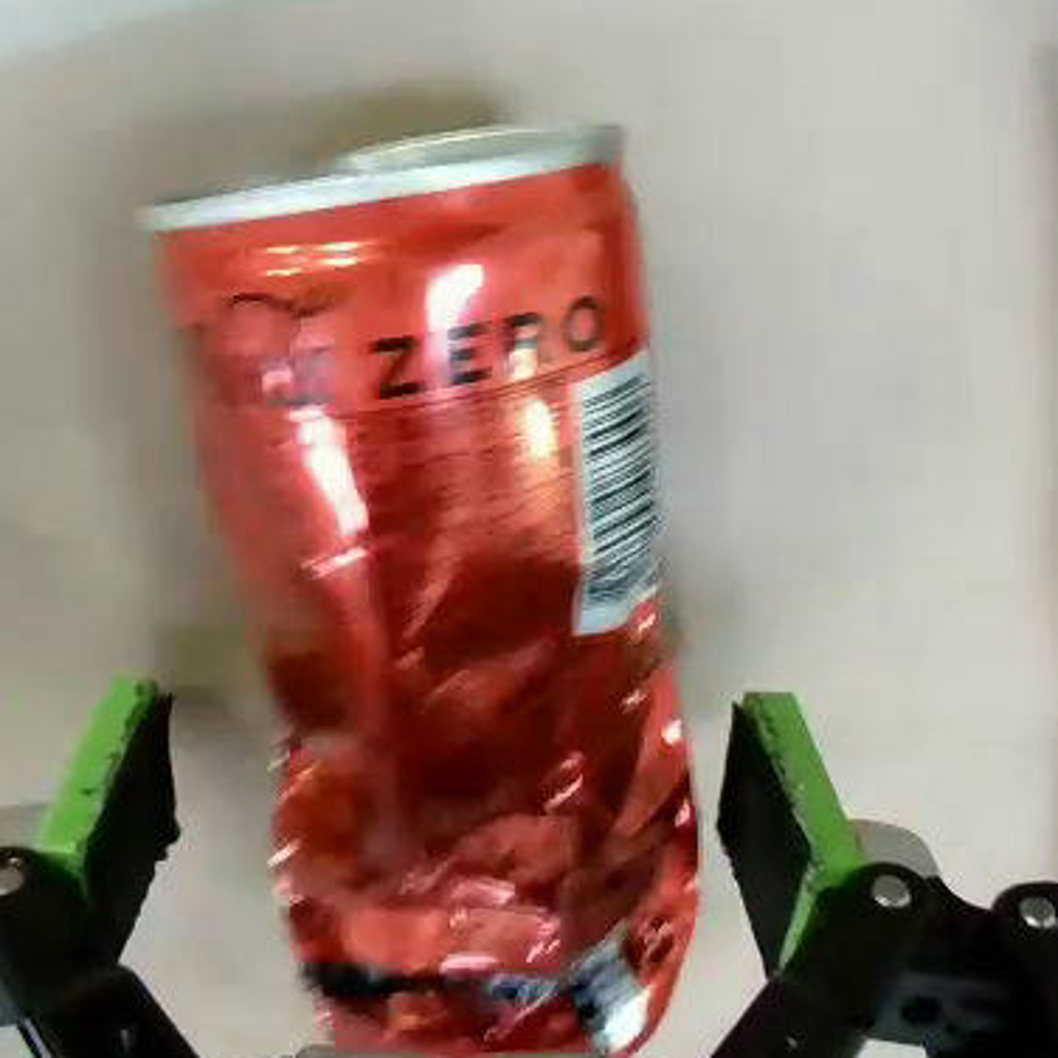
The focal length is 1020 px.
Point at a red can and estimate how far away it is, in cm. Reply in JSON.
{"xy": [434, 586], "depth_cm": 10.7}
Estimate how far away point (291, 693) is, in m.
0.116
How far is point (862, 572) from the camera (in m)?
0.158
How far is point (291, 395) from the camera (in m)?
0.101
